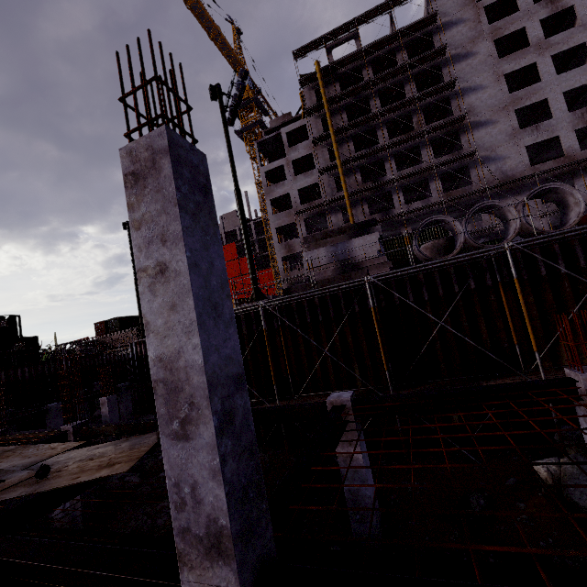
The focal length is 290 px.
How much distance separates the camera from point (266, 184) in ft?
130

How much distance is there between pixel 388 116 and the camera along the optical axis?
34.0m

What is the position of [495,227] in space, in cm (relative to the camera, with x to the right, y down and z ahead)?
(2024, -666, 2938)

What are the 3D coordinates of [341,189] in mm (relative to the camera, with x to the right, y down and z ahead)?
(6860, -14830, 41812)

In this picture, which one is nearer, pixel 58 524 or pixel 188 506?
pixel 188 506

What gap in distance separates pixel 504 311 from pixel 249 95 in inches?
2312

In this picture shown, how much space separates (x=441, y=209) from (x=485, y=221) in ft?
14.5

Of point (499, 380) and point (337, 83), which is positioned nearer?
point (499, 380)

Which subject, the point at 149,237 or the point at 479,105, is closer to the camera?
the point at 149,237

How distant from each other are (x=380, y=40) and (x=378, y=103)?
6.39m

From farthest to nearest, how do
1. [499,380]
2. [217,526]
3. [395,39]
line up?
[395,39] > [499,380] > [217,526]

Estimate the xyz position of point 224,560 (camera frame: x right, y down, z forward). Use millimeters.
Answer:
(-559, 2160, 2371)

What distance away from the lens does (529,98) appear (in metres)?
29.5

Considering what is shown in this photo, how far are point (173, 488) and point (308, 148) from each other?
133ft

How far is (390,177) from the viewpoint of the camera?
1339 inches

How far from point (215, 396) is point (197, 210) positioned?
5.82 feet

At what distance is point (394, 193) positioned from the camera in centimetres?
3375

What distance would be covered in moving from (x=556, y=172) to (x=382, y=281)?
3054cm

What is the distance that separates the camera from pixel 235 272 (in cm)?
6644

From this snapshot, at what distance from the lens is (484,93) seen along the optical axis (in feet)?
101

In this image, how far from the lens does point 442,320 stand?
1025 cm

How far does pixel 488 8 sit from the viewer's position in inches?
1260

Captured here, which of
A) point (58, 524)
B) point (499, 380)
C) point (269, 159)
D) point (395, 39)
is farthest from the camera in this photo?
point (269, 159)
